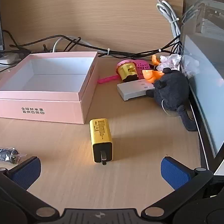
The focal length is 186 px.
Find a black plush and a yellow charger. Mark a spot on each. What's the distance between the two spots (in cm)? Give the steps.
Black plush: at (172, 93), depth ~ 32.6 cm
Yellow charger: at (101, 139), depth ~ 25.0 cm
Offset in the image plane ~ 15.0 cm
Depth offset = 32.6 - 25.0 = 7.6 cm
Total distance = sqrt(offset in the image plane**2 + depth offset**2) = sqrt(15.0**2 + 7.6**2) = 16.8 cm
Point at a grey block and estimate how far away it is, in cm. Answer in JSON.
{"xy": [134, 89], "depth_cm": 39.1}
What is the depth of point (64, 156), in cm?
28.7
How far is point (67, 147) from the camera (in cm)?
30.1
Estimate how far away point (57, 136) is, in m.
0.322
